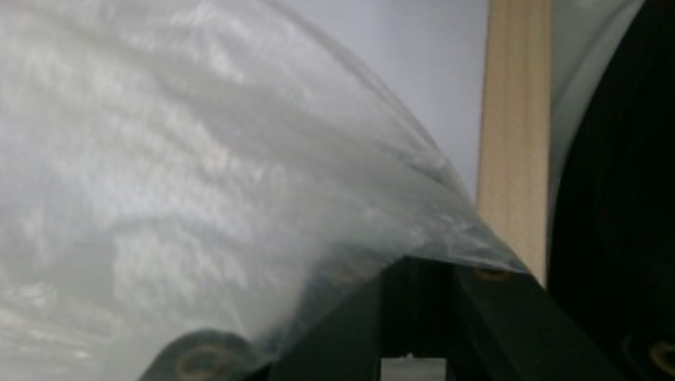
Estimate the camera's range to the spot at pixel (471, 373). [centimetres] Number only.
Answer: 6.9
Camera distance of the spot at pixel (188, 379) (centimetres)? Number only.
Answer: 5.5
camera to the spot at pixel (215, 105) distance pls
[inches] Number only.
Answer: 4.4
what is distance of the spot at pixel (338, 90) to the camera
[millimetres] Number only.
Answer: 114
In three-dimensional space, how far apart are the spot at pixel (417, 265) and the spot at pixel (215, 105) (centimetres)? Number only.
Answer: 6.4
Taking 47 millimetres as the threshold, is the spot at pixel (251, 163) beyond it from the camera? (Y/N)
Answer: Y
